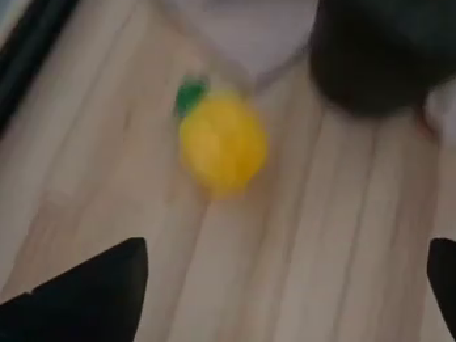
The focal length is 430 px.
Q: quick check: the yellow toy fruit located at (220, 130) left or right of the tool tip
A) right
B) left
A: B
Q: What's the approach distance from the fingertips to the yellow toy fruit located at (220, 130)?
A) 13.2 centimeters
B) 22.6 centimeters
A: A
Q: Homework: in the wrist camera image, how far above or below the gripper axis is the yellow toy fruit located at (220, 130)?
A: Up by 0.6 centimeters
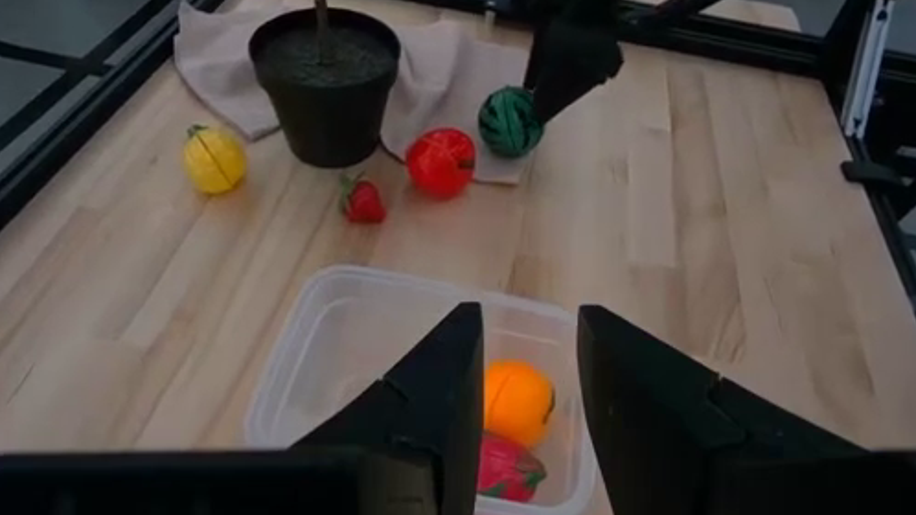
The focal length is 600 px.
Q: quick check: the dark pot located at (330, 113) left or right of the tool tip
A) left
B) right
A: A
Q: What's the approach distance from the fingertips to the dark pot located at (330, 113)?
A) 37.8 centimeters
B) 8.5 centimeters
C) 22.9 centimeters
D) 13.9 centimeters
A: A
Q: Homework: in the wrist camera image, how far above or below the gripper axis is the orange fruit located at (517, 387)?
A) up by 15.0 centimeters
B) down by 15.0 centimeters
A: B
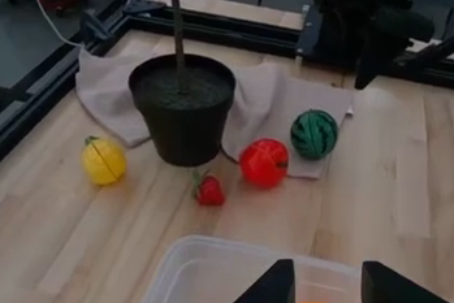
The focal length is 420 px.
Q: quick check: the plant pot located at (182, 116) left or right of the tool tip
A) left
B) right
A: A
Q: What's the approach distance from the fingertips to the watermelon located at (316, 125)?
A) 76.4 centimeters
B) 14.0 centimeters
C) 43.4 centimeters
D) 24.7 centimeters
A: C
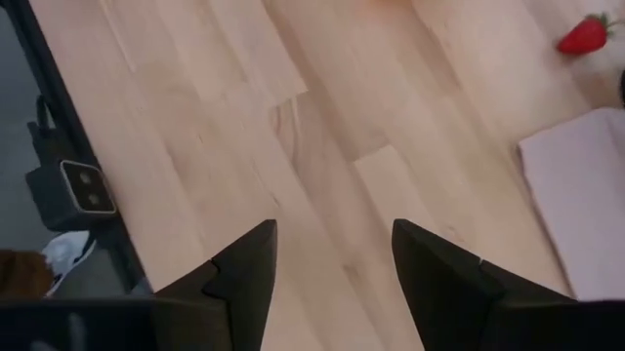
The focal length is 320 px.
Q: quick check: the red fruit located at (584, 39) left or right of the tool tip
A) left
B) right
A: B
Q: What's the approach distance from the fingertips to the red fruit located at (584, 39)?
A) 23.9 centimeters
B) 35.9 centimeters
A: A
